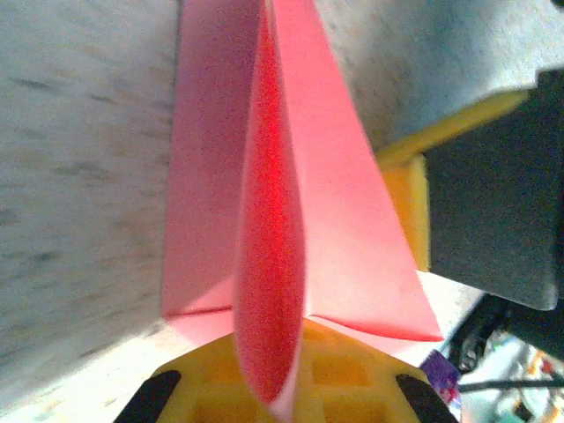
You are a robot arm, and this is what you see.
distance camera to the surface at column 559, row 127 ... 78 millimeters
distance camera to the surface at column 26, row 63 ... 60 millimeters
distance camera to the surface at column 354, row 78 ... 113 millimeters
